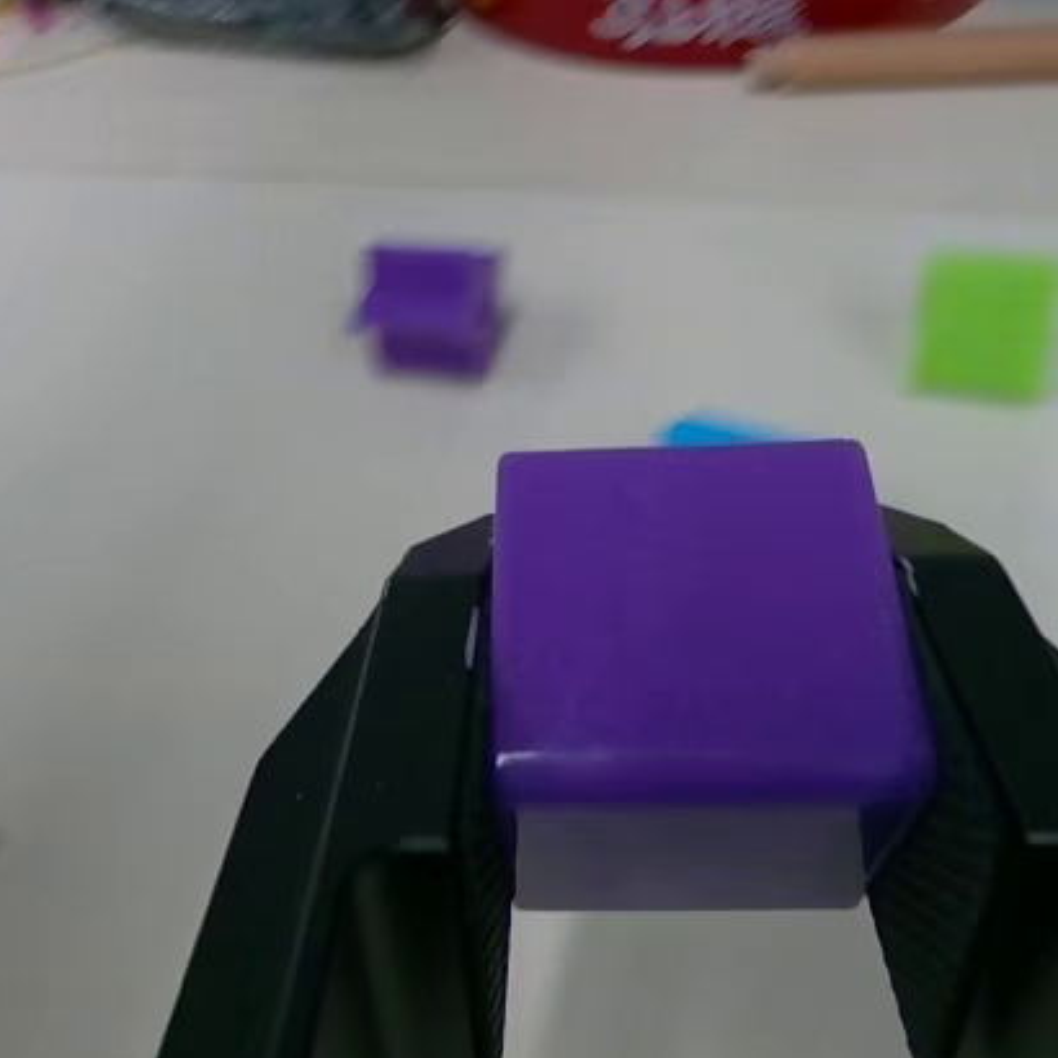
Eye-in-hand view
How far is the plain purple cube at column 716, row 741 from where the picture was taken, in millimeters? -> It's 65 mm away.
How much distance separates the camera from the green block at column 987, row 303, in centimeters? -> 23 cm from the camera.
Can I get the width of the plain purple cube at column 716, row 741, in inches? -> 1 in or so.
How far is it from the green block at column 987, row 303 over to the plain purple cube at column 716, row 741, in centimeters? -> Somewhere around 19 cm.
